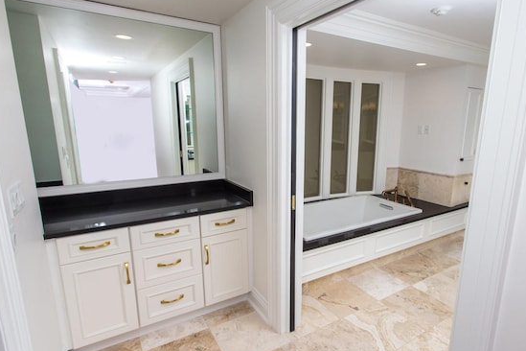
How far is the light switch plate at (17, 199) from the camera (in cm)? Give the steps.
Edge pixels: (14, 182), (18, 213)
Physical span ≈ 12.4 cm
Span in the image = √((18 − 14)² + (213 − 182)²) = 31 px
Focal length ≈ 300 px
Depth = focal length × physical span / span in the image = 300 × 12.4 / 31 = 120.0 cm
